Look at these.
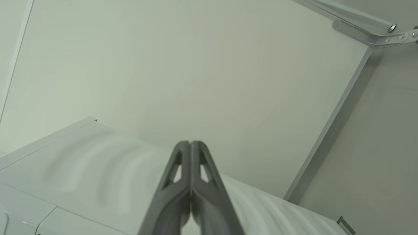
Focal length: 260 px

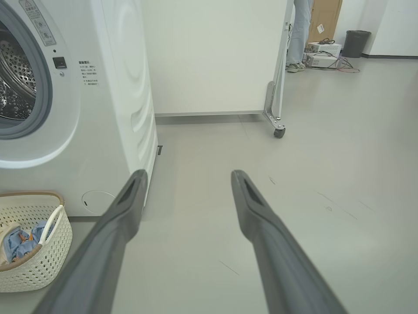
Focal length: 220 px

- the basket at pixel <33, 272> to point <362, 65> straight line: 3096 millimetres
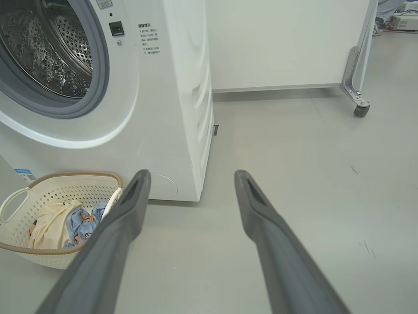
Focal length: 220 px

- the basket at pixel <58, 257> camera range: 398 millimetres
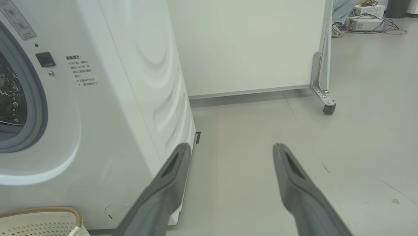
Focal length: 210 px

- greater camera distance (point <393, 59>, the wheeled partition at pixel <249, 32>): point <393, 59>
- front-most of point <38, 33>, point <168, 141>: point <38, 33>
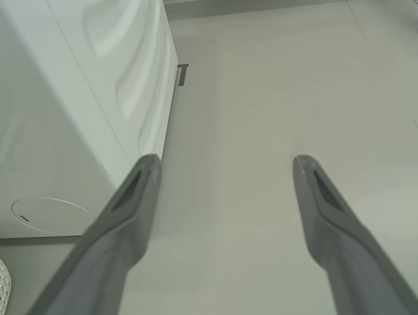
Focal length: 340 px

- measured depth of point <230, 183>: 549 millimetres
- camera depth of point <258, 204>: 514 millimetres
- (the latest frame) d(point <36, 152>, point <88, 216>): 127 millimetres
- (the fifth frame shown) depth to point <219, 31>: 869 millimetres
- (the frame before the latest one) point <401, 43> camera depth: 1560 millimetres
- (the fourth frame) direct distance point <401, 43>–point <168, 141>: 2015 millimetres
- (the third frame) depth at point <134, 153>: 491 millimetres
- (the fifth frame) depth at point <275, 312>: 409 millimetres
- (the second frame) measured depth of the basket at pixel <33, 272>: 383 millimetres
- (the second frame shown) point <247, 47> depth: 989 millimetres
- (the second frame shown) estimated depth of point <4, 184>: 489 millimetres
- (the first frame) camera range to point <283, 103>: 922 millimetres
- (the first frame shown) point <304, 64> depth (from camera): 907 millimetres
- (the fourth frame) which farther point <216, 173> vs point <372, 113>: point <372, 113>
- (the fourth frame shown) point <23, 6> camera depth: 282 millimetres
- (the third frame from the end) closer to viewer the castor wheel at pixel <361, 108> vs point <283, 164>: point <283, 164>
